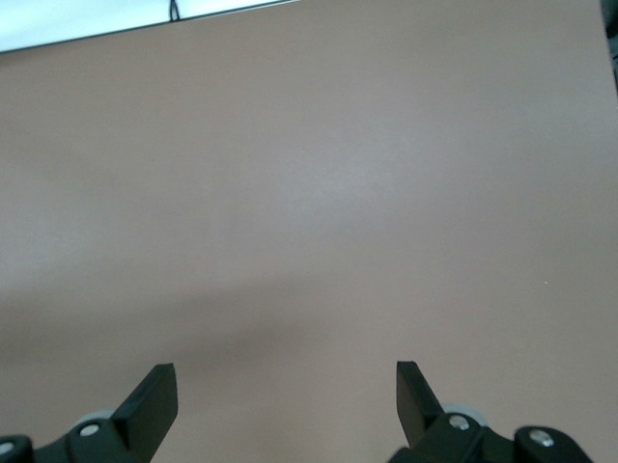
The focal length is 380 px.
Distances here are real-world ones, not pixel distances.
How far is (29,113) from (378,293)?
677 millimetres

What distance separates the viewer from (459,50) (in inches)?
24.77

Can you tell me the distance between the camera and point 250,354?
2.051 ft

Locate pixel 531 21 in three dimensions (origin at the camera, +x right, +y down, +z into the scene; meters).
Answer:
(0.378, -0.363, 0.635)

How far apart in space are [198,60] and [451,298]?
23.38 inches

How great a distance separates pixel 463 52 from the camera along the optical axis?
0.63 meters

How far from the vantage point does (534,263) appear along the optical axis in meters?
0.63

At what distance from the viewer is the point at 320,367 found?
0.62 m

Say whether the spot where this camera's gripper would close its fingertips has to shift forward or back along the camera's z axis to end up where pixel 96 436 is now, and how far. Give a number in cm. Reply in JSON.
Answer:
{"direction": "back", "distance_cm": 6.3}

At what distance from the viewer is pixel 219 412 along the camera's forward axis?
2.018 feet

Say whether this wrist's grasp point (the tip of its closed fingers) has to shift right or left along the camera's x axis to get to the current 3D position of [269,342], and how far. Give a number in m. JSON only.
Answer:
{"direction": "left", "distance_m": 0.059}

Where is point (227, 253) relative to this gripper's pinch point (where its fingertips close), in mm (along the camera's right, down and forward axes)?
(-131, -26, 469)

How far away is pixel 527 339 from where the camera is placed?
0.62 metres

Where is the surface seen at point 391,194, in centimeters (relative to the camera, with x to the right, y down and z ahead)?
(13.5, -6.5, 62.9)

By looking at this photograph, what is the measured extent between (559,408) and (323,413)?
388mm

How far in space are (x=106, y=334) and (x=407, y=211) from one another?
1.797ft

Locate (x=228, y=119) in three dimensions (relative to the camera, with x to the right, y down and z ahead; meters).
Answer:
(-0.141, -0.194, 0.633)

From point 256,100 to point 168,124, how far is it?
0.16 m

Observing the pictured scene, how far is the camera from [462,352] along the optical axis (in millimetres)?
619

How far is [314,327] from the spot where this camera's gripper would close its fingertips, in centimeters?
47.4

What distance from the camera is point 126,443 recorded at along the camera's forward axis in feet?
0.36

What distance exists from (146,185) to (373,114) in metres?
0.40
